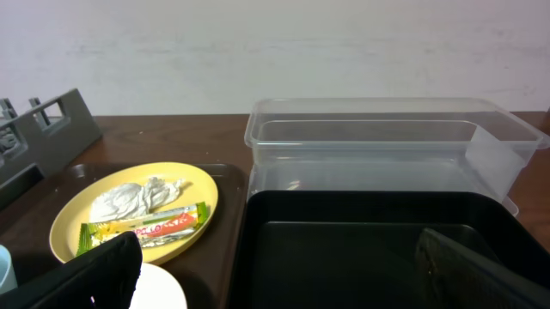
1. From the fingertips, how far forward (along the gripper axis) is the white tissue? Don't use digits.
Twenty centimetres.
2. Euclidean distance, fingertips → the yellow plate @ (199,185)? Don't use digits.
Thirty centimetres.
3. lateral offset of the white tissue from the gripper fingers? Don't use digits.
Left by seventeen centimetres.
